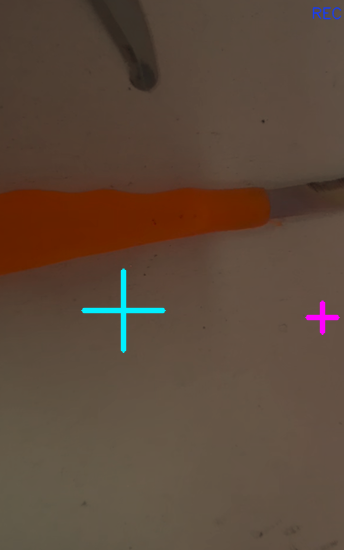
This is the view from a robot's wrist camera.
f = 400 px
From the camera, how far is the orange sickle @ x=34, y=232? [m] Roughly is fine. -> 0.13 m
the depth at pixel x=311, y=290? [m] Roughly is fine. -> 0.18 m
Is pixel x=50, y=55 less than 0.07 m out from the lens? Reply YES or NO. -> NO
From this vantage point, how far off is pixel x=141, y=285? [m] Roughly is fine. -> 0.16 m
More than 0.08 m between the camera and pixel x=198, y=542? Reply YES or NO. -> YES
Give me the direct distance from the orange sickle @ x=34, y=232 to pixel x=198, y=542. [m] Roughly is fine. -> 0.16 m
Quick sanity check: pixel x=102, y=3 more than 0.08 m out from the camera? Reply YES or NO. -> YES
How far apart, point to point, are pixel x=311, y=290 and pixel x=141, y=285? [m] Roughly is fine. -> 0.07 m
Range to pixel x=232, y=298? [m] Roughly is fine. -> 0.17 m
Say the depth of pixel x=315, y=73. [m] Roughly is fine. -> 0.16 m
